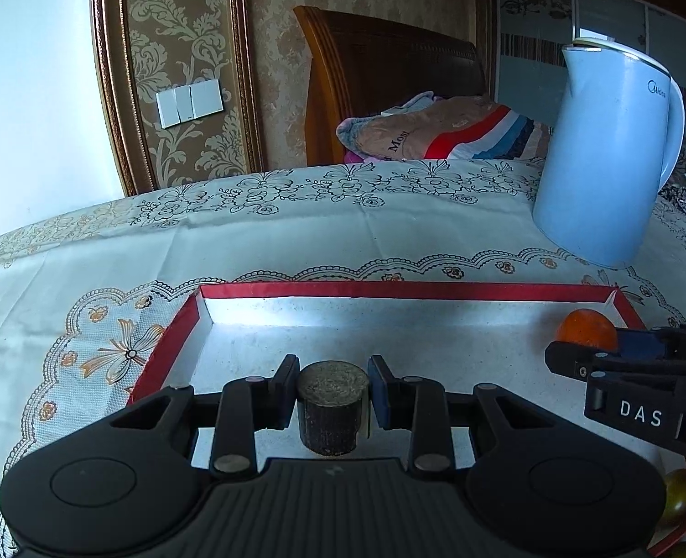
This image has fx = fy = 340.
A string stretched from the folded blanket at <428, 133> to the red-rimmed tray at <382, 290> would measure 88.1 cm.
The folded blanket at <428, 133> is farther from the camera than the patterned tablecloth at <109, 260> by 63.2 cm.
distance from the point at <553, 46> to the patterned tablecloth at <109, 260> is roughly 374.5 cm
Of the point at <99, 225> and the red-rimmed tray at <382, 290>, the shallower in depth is the red-rimmed tray at <382, 290>.
